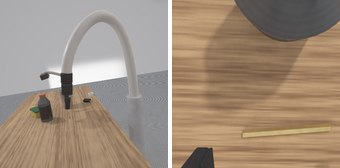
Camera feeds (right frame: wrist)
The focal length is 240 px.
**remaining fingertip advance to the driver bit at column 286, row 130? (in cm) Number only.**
5.4

